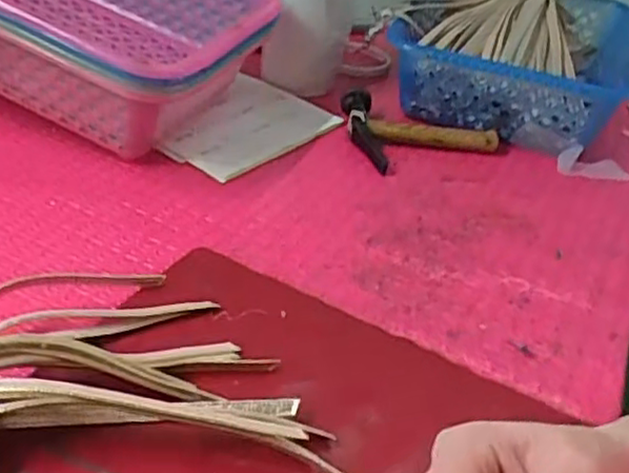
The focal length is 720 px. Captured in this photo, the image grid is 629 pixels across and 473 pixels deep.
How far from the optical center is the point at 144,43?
80.6 cm

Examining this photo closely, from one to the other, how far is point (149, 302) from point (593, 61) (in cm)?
73.1

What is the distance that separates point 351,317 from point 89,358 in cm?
18.6

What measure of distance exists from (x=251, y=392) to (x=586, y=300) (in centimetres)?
29.1

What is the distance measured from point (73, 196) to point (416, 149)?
0.334 metres

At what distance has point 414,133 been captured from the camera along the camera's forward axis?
74.2 centimetres

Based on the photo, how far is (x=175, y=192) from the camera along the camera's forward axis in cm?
62.7

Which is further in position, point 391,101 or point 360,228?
point 391,101

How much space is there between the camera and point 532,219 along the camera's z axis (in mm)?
666

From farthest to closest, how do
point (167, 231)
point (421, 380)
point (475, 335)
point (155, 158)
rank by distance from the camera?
1. point (155, 158)
2. point (167, 231)
3. point (475, 335)
4. point (421, 380)

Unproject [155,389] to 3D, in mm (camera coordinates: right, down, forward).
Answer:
(-91, 87, 411)

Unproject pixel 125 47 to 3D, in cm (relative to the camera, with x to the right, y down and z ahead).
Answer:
(-21.4, -21.4, 81.4)

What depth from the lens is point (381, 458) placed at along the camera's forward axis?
0.414 m

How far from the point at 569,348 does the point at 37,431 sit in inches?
14.29

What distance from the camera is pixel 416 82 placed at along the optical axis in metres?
0.753

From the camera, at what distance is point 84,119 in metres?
0.639

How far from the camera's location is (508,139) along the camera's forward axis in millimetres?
757

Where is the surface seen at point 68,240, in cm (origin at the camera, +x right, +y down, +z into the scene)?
(-19.3, 0.3, 56.2)

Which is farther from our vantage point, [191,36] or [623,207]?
[191,36]

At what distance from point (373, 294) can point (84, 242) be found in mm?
230

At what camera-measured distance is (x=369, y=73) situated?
886 millimetres

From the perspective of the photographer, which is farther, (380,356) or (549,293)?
(549,293)

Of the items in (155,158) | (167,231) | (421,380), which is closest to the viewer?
(421,380)
